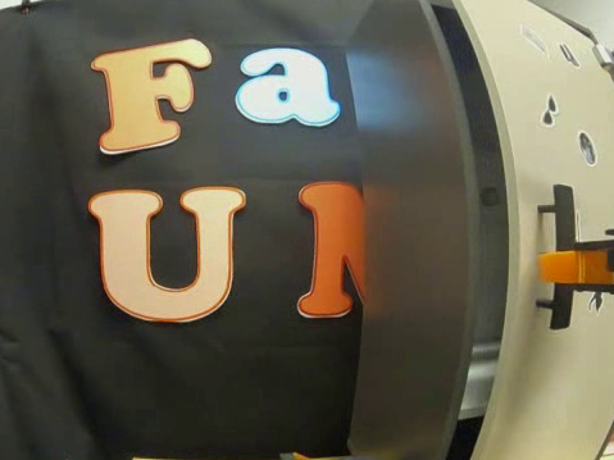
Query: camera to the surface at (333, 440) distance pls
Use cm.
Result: 86.2 centimetres.
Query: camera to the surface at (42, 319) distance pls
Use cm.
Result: 73.8 centimetres.
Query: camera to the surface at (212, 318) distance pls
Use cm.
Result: 81.6 centimetres.
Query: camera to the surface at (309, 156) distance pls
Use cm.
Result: 90.3 centimetres.
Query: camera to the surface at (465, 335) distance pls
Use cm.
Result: 41.0 centimetres.
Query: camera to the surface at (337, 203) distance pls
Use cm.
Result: 88.1 centimetres.
